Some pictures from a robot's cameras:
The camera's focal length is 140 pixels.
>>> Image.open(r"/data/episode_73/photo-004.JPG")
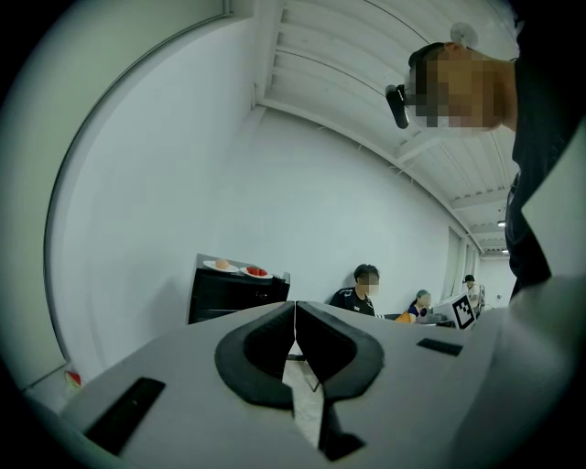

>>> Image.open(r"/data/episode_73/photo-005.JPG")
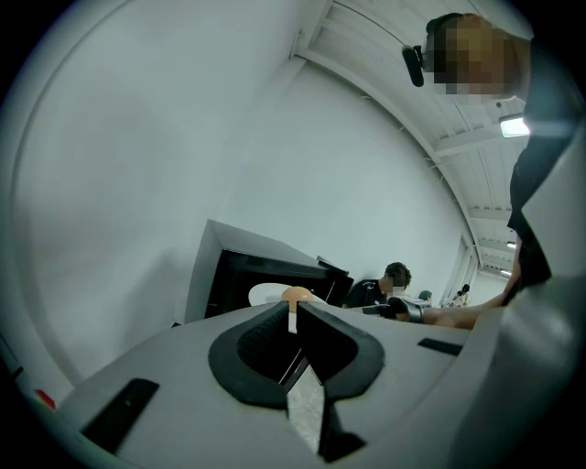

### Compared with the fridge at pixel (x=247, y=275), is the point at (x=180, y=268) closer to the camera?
nope

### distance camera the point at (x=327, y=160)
100 cm

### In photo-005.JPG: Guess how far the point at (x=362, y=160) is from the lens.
107 cm

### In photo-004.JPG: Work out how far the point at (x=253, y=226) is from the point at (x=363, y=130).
175 cm

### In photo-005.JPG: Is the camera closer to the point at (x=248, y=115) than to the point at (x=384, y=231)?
yep

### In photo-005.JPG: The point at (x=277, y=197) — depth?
94 cm

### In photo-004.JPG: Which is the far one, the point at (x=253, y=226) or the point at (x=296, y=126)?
the point at (x=296, y=126)

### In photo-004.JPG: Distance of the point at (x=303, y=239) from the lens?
129 cm

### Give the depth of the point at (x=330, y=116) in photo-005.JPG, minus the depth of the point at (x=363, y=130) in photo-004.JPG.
-43 cm

